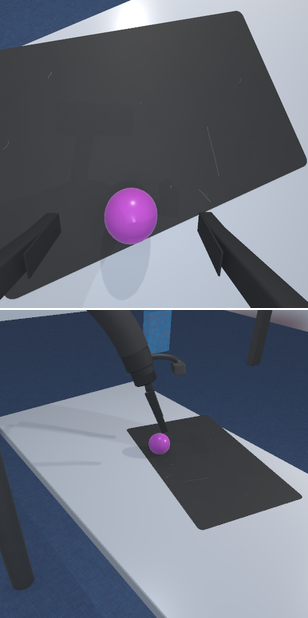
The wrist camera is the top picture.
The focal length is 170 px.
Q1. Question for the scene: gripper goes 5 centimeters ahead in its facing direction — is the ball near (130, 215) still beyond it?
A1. No.

